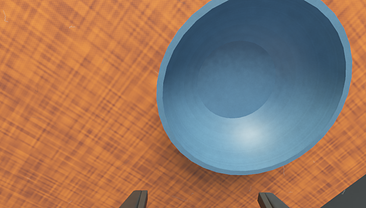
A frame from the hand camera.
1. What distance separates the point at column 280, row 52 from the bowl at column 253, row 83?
2.3 centimeters
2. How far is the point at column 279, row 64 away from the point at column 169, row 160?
10.1 centimeters
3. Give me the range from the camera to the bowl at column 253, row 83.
12.3 centimeters
